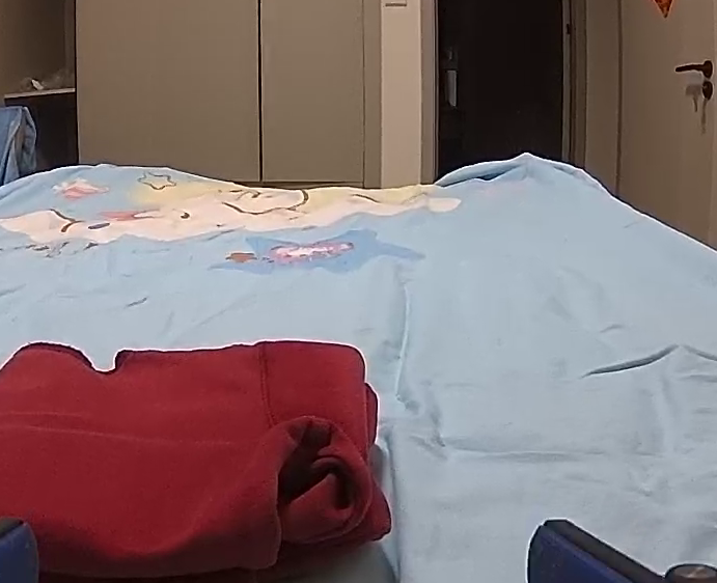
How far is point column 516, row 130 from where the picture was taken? It's about 441.3 cm away.
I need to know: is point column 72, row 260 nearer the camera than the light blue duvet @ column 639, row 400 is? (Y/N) N.
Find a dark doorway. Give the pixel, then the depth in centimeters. column 499, row 37, 432.2 cm
